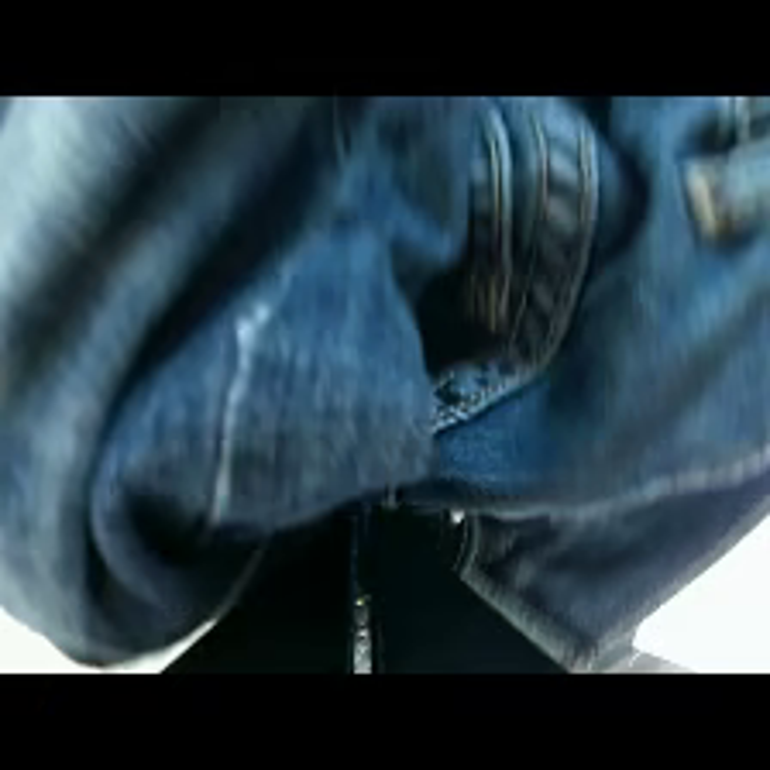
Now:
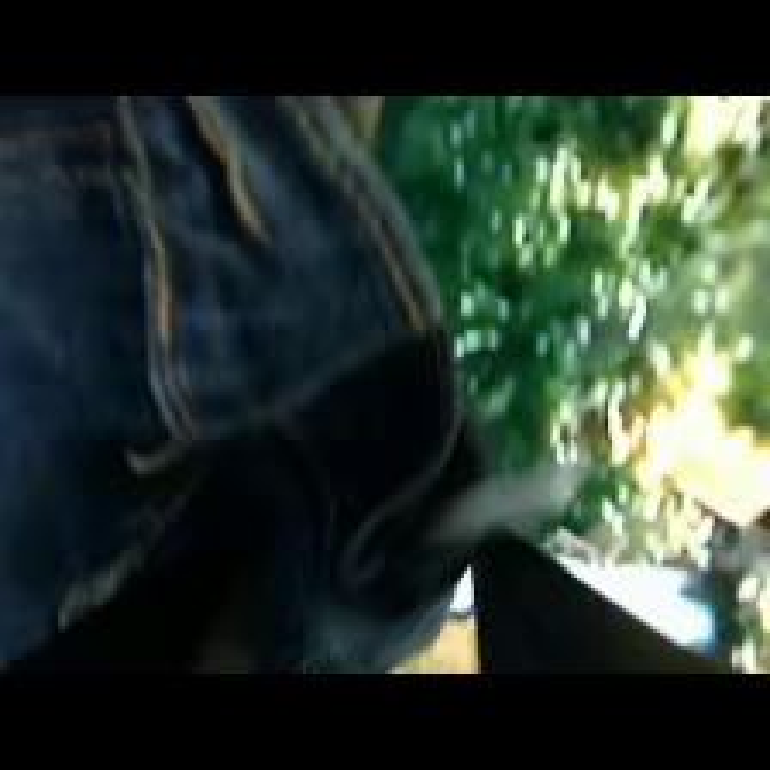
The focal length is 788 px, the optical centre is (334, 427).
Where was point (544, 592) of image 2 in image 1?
on the gripper
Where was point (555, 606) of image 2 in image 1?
on the gripper
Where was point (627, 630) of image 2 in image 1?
on the gripper
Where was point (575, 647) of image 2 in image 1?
on the gripper
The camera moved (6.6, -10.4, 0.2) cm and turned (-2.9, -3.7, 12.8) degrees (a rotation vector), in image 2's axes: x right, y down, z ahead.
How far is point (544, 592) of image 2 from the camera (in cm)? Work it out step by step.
In image 1: it moves with the camera, so can't triangulate
Estimated depth ~ 12.2 cm
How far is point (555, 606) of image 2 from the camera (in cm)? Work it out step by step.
In image 1: it moves with the camera, so can't triangulate
Estimated depth ~ 11.8 cm
